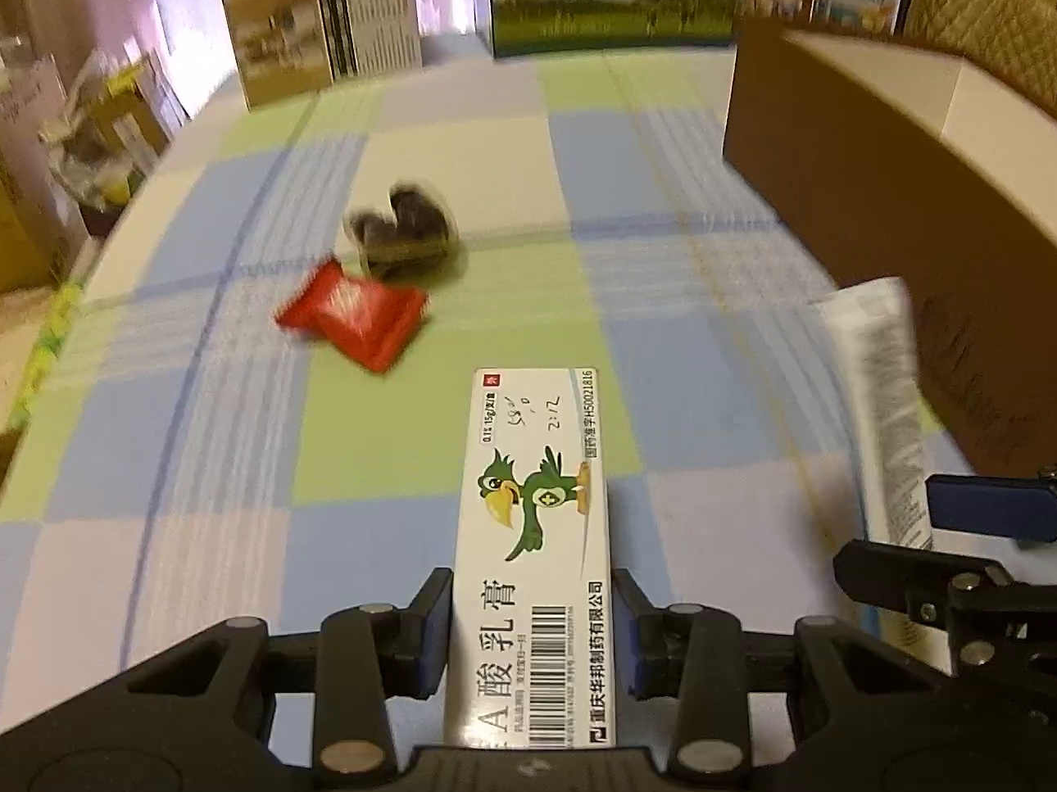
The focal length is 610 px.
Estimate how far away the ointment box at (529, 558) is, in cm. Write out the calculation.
Real size ≈ 3.7 cm
Edges: (455, 558), (610, 558)
Size in pixels = 610 - 455 = 155 px
Distance from the camera = focal length × real size / size in pixels = 610 × 3.7 / 155 = 14.6 cm
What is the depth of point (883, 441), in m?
0.149
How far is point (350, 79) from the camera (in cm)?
50.5
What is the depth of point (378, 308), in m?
0.285
